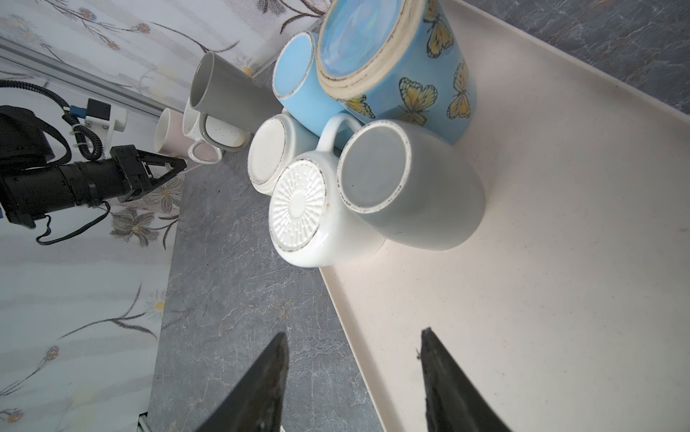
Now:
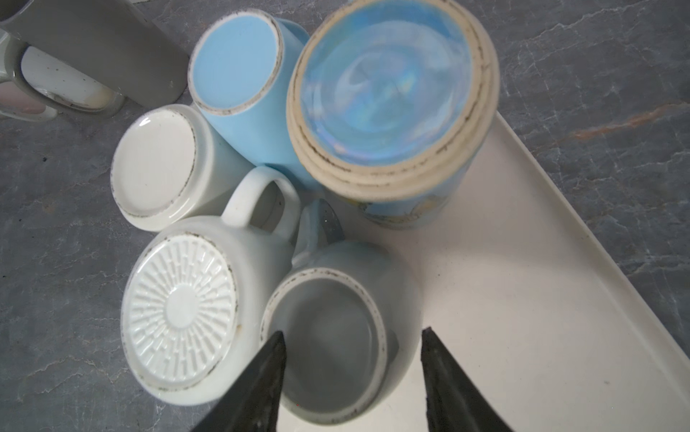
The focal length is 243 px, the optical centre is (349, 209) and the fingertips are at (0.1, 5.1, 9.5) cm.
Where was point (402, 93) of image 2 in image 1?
[371, 22]
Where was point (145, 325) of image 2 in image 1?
[280, 220]
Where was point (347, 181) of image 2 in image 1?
[346, 85]
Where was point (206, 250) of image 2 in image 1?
[307, 166]
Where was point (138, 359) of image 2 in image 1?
[277, 239]
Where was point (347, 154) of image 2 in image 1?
[344, 71]
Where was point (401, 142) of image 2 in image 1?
[373, 49]
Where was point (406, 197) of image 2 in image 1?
[380, 80]
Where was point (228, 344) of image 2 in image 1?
[322, 216]
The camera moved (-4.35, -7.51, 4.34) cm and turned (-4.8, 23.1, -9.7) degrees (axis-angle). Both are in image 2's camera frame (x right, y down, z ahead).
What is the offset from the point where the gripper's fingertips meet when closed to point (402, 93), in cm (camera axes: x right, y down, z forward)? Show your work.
In image 1: (371, 22)
Lens distortion: small, but non-square pixels can throw off triangulation
Depth ≈ 8.5 cm
Right of the camera ≈ 1.8 cm
Down from the camera ≈ -3.8 cm
From the fingertips = (right, down, depth) - fingertips = (1.8, -3.8, 8.5) - (0.1, 5.1, 9.5) = (1.7, -8.9, -1.0) cm
Between the fingers? no
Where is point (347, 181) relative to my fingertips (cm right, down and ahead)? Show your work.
In image 1: (346, 85)
Lens distortion: small, but non-square pixels can throw off triangulation
Depth ≈ 8.7 cm
Right of the camera = (x - centre x) × depth / focal length = (347 - 349) × 8.7 / 243 = -0.1 cm
Down from the camera = (y - centre y) × depth / focal length = (181 - 209) × 8.7 / 243 = -1.0 cm
From the fingertips = (right, down, depth) - fingertips = (-0.1, -1.0, 8.7) - (0.1, 5.1, 9.5) = (-0.2, -6.1, -0.8) cm
Between the fingers? no
